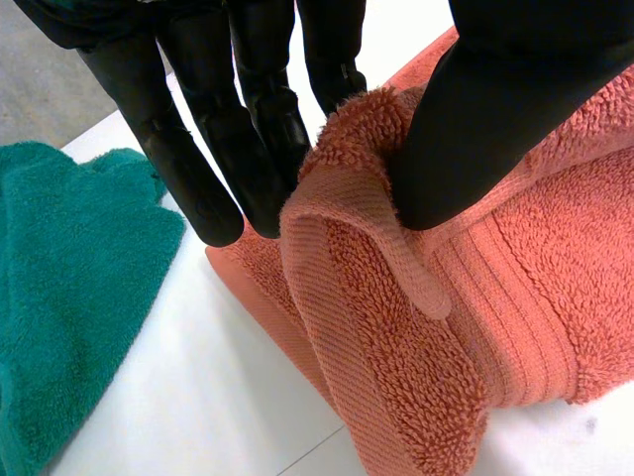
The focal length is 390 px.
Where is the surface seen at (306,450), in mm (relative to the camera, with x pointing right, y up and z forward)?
(-5, -95, 176)

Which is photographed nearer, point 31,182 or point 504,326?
point 504,326

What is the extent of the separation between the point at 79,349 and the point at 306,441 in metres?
0.151

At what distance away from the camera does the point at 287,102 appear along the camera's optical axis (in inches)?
5.42

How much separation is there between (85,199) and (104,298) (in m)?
0.092

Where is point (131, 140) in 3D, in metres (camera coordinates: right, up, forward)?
(-0.221, 0.120, 0.458)

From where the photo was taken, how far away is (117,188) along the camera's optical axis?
0.992 ft

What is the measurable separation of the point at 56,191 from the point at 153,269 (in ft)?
0.386

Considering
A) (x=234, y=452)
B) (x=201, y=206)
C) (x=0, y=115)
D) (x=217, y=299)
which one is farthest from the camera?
(x=0, y=115)

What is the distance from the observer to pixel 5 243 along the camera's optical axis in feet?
0.965

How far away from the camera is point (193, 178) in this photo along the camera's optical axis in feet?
0.390

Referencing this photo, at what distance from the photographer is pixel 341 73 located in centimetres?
14.6

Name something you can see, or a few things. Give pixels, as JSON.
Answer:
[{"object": "towel", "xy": [385, 326]}]

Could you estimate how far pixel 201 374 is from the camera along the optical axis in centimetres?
21.5

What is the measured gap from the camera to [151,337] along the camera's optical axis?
242mm

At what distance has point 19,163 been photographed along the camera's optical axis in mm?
330

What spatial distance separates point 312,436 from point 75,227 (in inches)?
8.81

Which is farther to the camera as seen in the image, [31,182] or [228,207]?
[31,182]
